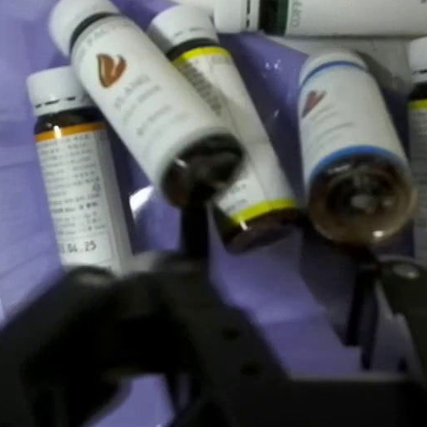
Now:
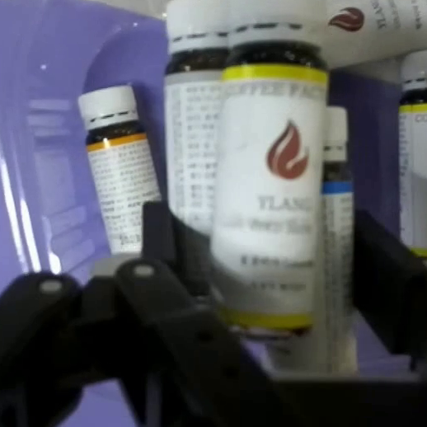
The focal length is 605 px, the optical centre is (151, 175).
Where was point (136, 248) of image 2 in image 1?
[88, 258]
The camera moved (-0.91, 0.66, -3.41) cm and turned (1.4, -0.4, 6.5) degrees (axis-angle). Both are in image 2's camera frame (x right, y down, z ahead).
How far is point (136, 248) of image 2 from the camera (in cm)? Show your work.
In image 1: (88, 258)
Lens distortion: small
Corrected for the turn = (88, 258) rotated by (-1.4, 0.4, -6.5) degrees = (103, 279)
Shift in x = 103 - 136 = -33 px
Pixels from centre = 103 - 151 = -48 px
Depth = (focal length * move right - pixels from centre * move ahead) / shift = (605 * (-0.91) - (-48) * (-3.41)) / (-33) = (-550.55 - 163.68) / (-33) = -714.23 / (-33) = 21.6 cm
